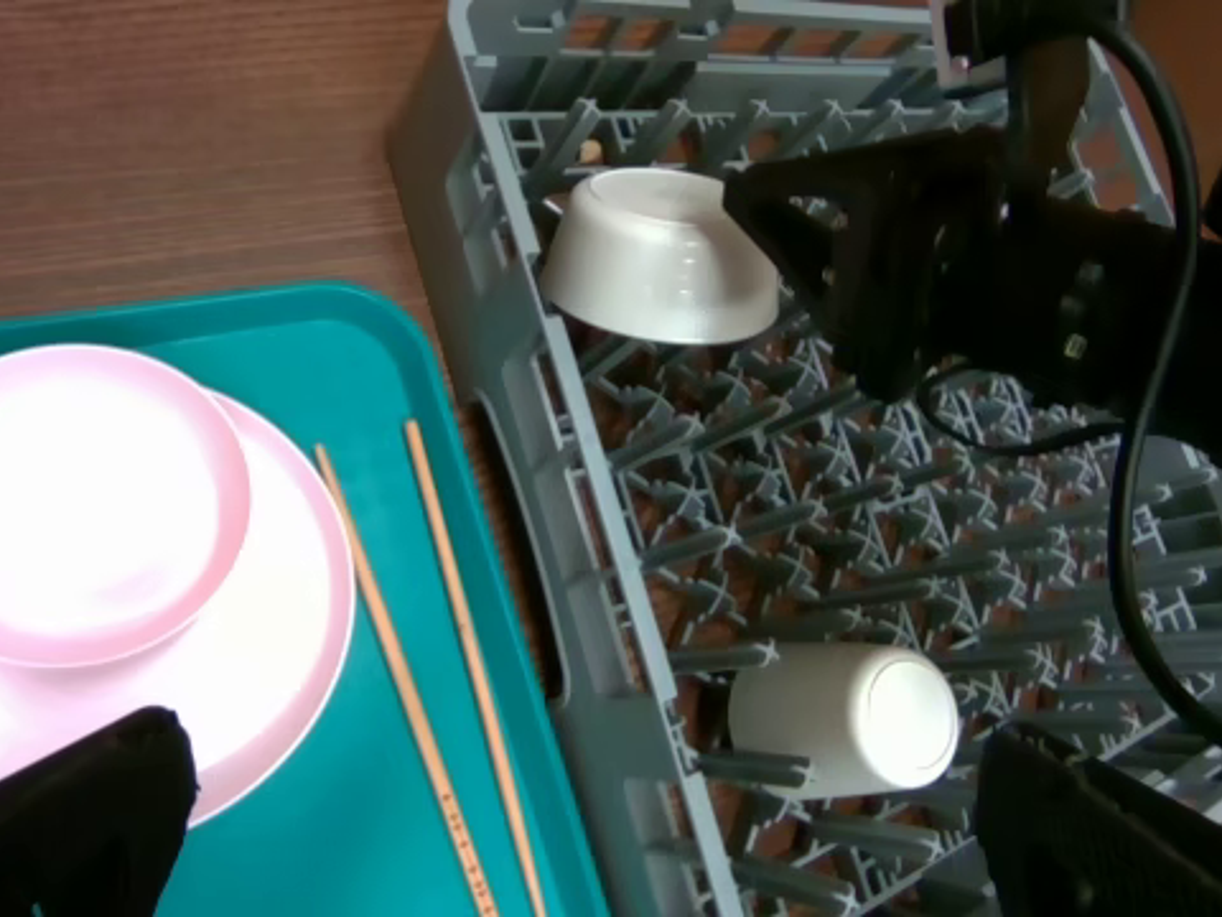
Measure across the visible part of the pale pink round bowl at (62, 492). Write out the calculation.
Physical size ≈ 12.4 cm
Edges: (62, 345), (62, 666)
Size in the image = 666 - 345 = 321 px
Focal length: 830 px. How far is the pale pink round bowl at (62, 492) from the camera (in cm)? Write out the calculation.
Distance = focal length · physical size / size in the image = 830 · 12.4 / 321 = 32.1 cm
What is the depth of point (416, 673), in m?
0.38
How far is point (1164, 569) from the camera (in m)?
0.59
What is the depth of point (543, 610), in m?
0.41
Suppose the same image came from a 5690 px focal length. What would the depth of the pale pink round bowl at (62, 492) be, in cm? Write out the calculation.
Distance = focal length · physical size / size in the image = 5690 · 12.4 / 321 = 219.8 cm
